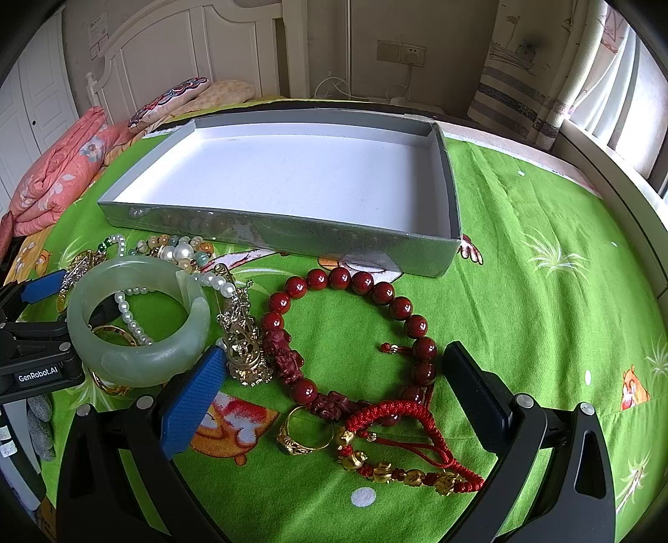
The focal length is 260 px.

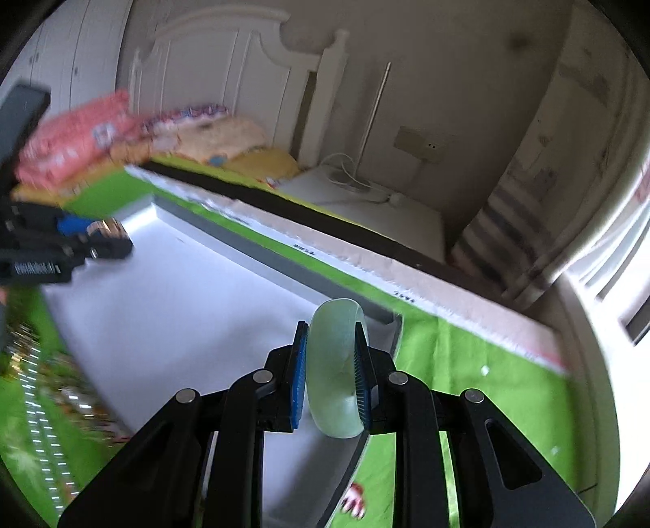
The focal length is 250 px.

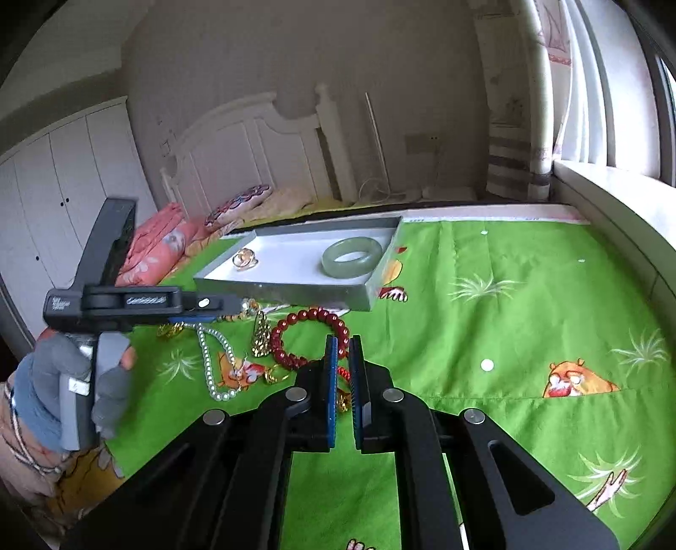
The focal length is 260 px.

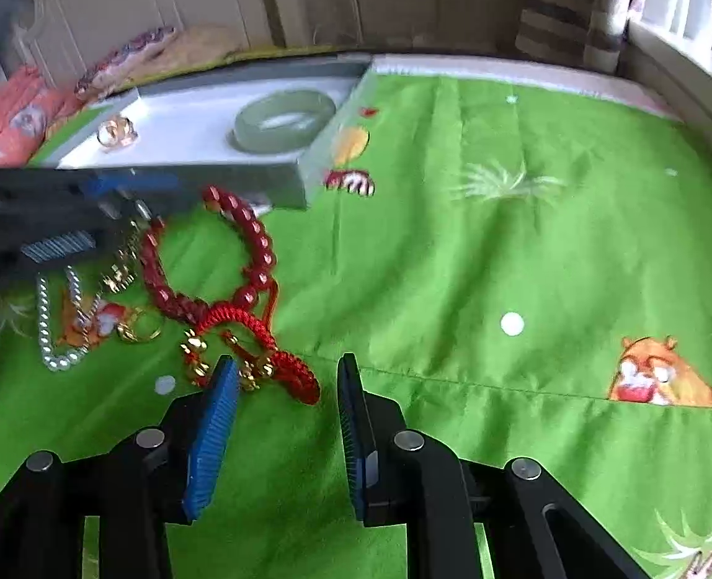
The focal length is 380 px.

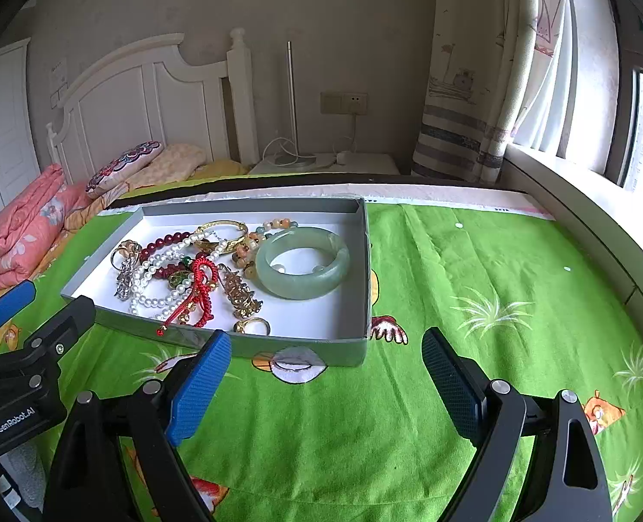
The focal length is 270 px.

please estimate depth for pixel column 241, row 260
0.229 meters
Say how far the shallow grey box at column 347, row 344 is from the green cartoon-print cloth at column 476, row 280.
0.147 meters
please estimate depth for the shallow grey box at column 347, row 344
0.139 meters
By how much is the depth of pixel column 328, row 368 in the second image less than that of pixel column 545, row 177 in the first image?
0.131 meters
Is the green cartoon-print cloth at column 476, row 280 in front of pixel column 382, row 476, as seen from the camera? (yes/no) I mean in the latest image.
no
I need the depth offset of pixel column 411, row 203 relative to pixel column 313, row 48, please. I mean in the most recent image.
-0.416 meters
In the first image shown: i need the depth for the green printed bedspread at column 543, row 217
0.178 meters
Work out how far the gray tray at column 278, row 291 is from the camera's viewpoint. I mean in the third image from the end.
0.292 meters
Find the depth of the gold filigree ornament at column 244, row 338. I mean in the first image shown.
0.111 meters
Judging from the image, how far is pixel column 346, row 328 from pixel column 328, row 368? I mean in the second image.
0.020 meters
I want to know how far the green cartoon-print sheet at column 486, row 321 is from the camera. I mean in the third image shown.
0.194 meters
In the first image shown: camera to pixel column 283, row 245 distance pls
0.148 meters
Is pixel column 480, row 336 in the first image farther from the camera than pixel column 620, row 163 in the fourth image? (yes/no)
no
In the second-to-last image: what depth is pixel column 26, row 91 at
0.796 meters
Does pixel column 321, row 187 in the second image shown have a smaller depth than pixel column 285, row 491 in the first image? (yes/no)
no
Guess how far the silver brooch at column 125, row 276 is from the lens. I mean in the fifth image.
0.213 meters
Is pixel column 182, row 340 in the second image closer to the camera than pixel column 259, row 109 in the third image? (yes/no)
yes
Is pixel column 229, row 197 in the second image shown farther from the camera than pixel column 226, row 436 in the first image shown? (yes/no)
yes
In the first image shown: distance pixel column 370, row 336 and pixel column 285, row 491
0.084 meters
